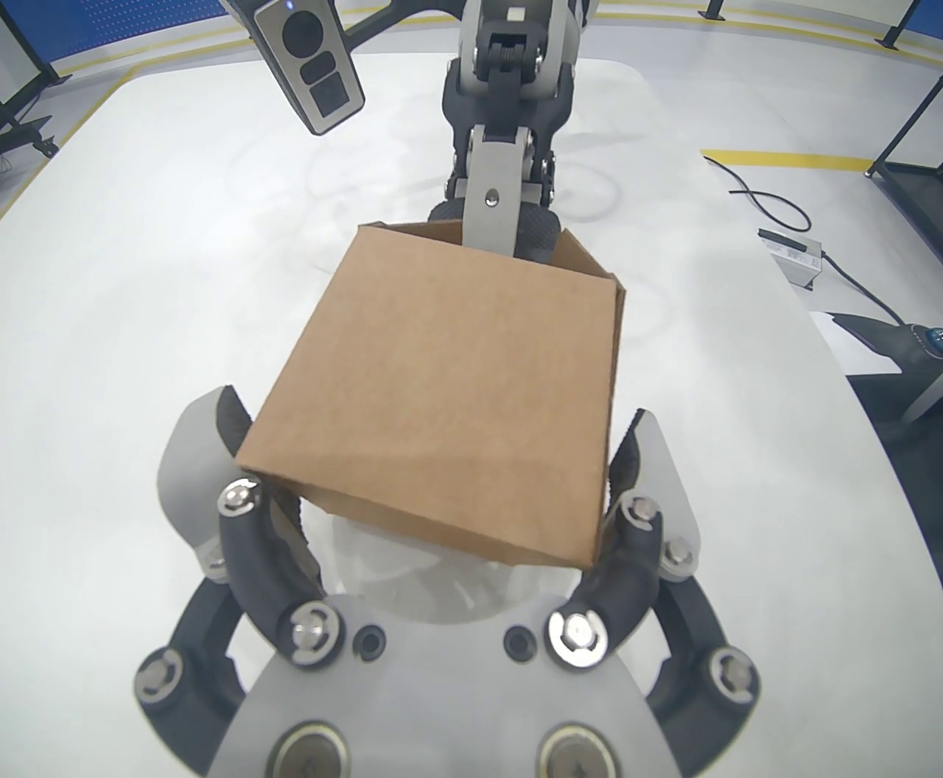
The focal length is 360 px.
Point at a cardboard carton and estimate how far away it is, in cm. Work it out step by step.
Position in the image: (440, 401)
Opposite edges: (281, 372), (610, 405)
Span in the image = √((610 - 281)² + (405 - 372)²) = 331 px
True span ≈ 8.5 cm
Depth = focal length × true span / span in the image = 360 × 8.5 / 331 = 9.2 cm
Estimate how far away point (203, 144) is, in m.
0.288
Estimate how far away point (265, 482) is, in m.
0.084
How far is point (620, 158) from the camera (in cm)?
28.3
